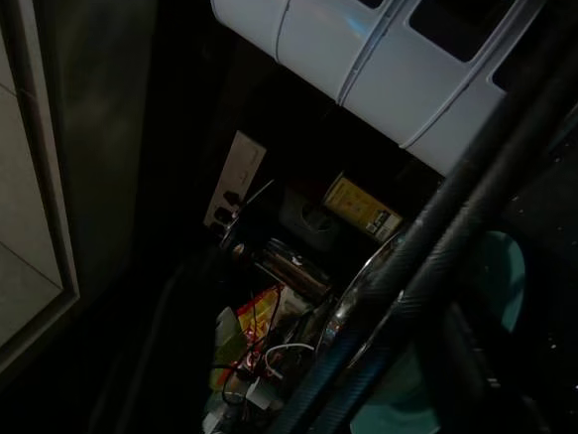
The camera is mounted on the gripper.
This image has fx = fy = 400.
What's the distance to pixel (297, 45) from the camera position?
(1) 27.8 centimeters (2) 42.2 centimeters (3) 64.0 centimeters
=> 2
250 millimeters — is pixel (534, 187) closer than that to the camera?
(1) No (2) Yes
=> 1
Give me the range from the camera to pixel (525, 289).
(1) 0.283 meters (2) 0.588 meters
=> 1
